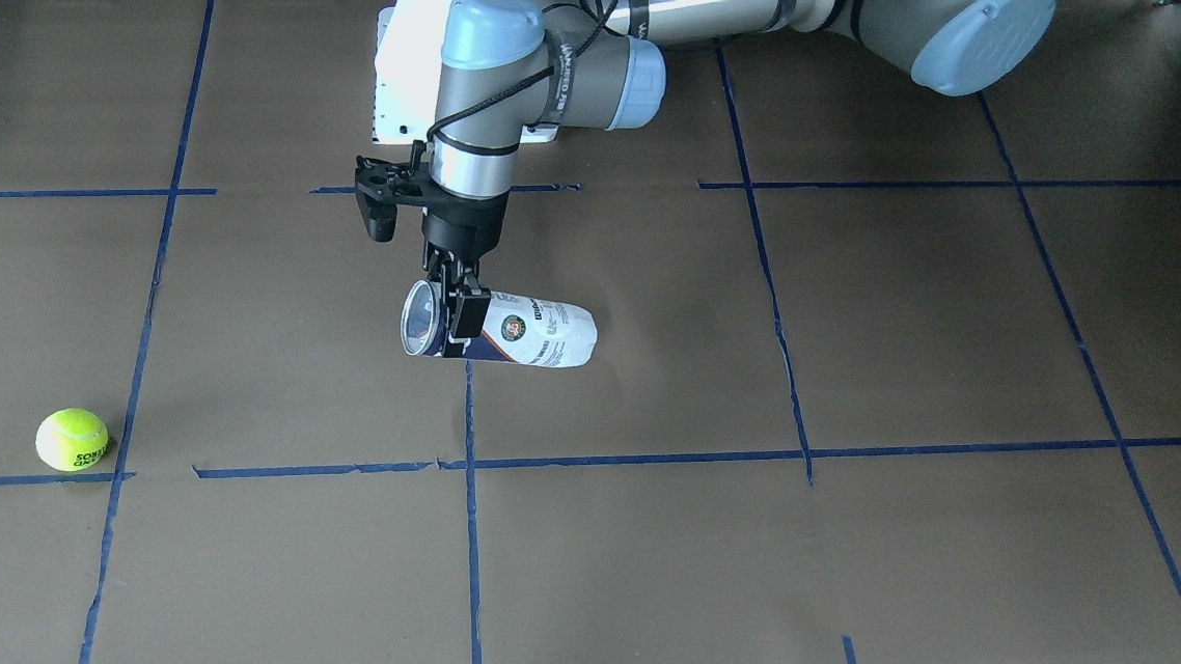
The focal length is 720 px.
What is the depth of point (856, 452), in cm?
85.9
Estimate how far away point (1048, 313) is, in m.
0.959
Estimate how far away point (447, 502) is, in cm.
81.4
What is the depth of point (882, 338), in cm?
92.6
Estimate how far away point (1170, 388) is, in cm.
92.1
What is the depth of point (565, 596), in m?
0.781
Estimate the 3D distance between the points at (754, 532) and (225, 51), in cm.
100.8
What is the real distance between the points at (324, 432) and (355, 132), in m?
0.455
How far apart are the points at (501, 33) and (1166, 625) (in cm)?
93.3
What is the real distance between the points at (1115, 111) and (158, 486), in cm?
148.1
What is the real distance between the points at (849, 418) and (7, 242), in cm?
109.5
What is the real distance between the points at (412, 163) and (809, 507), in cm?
58.8
